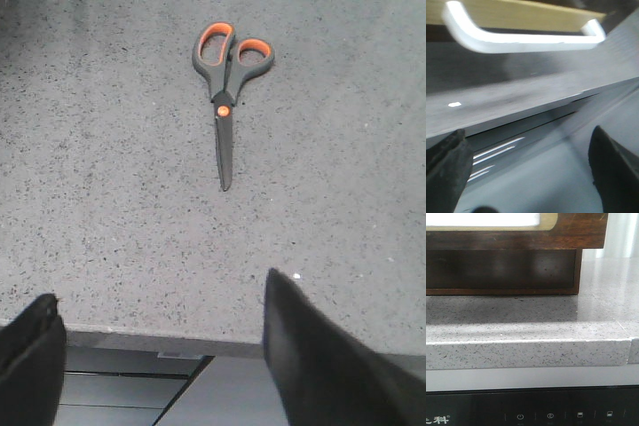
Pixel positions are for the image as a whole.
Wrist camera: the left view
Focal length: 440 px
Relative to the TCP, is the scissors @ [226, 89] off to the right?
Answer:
yes
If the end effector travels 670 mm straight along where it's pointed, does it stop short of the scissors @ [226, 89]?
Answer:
no
